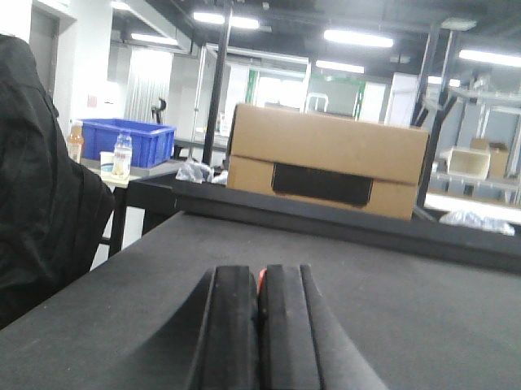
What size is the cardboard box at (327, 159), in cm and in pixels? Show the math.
True size ~ 46.3 cm
Edge pixels: (231, 143), (419, 175)
Apparent size = sqrt((419 - 231)**2 + (175 - 143)**2) = 191 px
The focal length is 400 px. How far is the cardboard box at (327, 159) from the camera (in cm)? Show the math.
Depth = focal length * true size / apparent size = 400 * 46.3 / 191 = 97.0 cm
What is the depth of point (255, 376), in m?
0.07
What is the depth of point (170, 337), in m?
0.08
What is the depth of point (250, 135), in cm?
98.5
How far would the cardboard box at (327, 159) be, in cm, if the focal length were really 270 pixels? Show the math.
Depth = focal length * true size / apparent size = 270 * 46.3 / 191 = 65.5 cm
